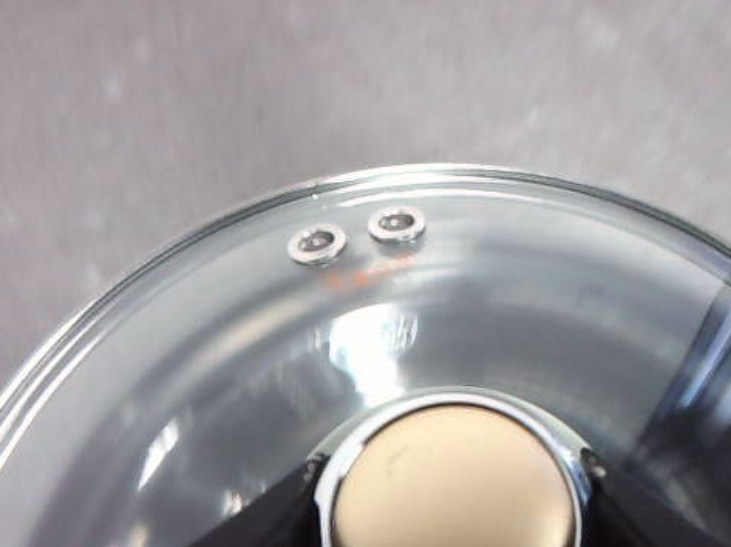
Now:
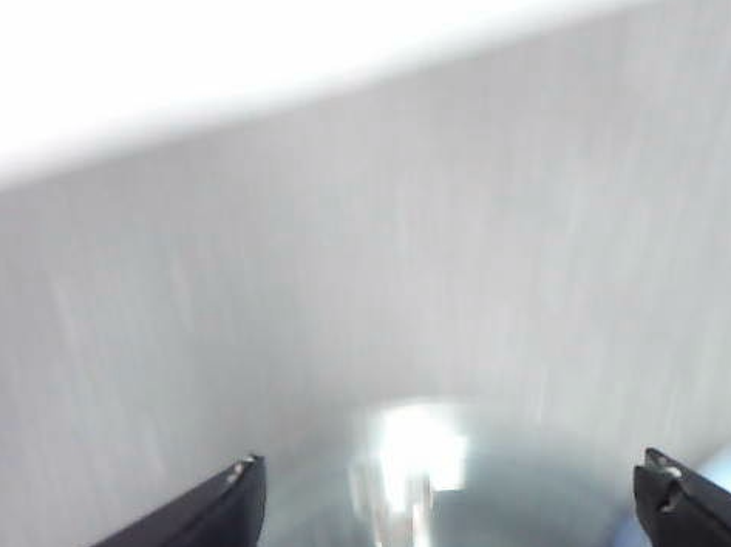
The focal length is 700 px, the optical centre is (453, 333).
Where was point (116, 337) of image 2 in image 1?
[20, 97]
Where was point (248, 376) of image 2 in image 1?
[196, 142]
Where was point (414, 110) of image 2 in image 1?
out of view
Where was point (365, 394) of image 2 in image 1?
[354, 162]
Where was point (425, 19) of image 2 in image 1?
out of view
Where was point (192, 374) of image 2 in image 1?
[123, 143]
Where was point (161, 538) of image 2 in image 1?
on the gripper
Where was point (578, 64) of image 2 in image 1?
out of view
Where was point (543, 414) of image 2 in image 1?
[594, 179]
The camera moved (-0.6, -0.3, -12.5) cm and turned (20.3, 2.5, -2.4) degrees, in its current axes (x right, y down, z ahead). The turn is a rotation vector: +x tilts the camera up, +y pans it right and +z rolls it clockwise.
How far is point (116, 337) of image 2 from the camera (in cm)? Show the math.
Same point in image 1: (20, 97)
Lens distortion: small
Without the rotation = (20, 97) rotated by (-20.3, -2.5, 2.4) degrees = (8, 333)
Shift in x = 8 - 116 = -108 px
Pixels from centre = 8 - 453 = -445 px
Depth = (focal length * move right - pixels from centre * move ahead) / shift = (700 * (-0.6) - (-445) * (-12.5)) / (-108) = (-420 - 5562.5) / (-108) = -5982.5 / (-108) = 55.4 cm
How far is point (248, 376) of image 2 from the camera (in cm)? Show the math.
Same point in image 1: (196, 142)
Lens distortion: small
Without the rotation = (196, 142) rotated by (-20.3, -2.5, 2.4) degrees = (173, 383)
Shift in x = 173 - 248 = -75 px
Pixels from centre = 173 - 453 = -280 px
Depth = (focal length * move right - pixels from centre * move ahead) / shift = (700 * (-0.6) - (-280) * (-12.5)) / (-75) = (-420 - 3500) / (-75) = -3920 / (-75) = 52.3 cm
